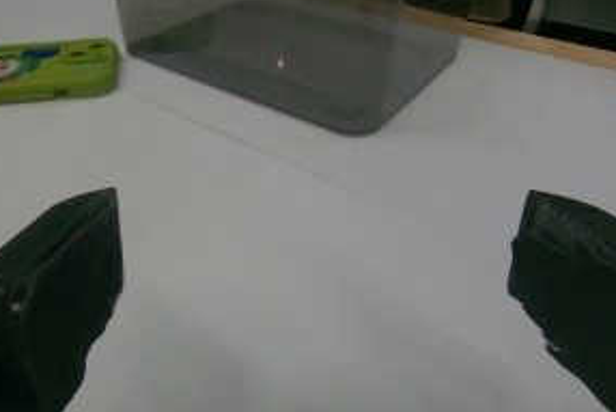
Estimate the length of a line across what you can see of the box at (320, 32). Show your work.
Physical size ~ 23.2 cm
Opposite edges: (123, 32), (444, 32)
Size in the image = 444 - 123 = 321 px
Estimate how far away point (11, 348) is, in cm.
6.1
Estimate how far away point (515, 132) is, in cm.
28.6
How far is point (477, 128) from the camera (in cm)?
29.0
